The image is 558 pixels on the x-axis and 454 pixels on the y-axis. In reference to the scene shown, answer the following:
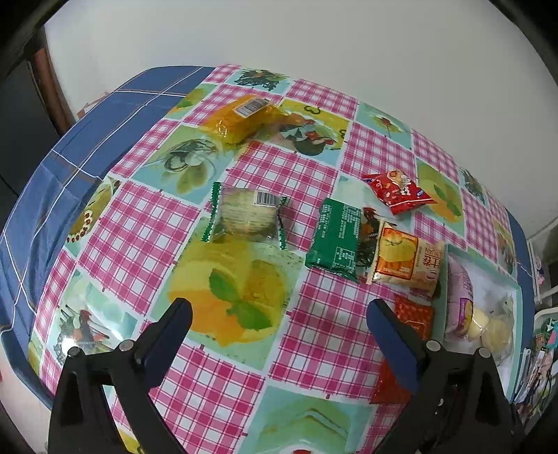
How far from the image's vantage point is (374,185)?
0.798 feet

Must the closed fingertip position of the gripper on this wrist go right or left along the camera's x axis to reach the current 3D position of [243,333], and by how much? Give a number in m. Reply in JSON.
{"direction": "left", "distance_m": 0.030}

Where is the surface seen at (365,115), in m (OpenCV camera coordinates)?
(0.154, -0.220, 0.309)

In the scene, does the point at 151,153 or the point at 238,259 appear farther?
the point at 151,153

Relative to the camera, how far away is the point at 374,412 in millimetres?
146

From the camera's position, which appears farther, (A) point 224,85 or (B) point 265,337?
(A) point 224,85

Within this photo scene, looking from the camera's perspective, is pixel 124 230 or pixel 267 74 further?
pixel 267 74

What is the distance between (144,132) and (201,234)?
21.7 centimetres

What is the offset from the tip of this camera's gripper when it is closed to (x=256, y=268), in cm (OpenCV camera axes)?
(-1.9, -0.9, 6.5)

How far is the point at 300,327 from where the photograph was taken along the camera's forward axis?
0.178m

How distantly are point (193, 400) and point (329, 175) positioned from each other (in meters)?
0.280

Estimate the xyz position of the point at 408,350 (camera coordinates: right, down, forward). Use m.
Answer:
(0.051, 0.043, 0.064)

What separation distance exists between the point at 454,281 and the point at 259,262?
0.221m

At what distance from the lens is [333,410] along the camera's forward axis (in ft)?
0.478

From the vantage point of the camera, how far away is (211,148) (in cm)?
25.1

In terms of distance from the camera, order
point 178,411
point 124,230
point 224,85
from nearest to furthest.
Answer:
point 178,411 → point 124,230 → point 224,85

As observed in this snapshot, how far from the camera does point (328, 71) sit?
0.988ft

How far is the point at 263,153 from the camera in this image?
0.254m

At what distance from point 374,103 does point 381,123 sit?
5.9cm

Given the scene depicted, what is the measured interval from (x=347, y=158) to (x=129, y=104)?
433 mm

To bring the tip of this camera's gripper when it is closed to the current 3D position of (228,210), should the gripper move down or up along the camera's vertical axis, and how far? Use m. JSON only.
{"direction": "up", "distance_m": 0.062}

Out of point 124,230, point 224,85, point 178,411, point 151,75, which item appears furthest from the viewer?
point 151,75

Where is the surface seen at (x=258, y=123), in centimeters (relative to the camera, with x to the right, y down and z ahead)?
(-2.5, -14.8, 24.4)

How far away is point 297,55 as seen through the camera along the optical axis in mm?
291

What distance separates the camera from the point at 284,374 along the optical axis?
158 mm

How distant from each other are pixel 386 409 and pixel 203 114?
44.9cm

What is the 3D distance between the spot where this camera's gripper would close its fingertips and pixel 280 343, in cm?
6.7
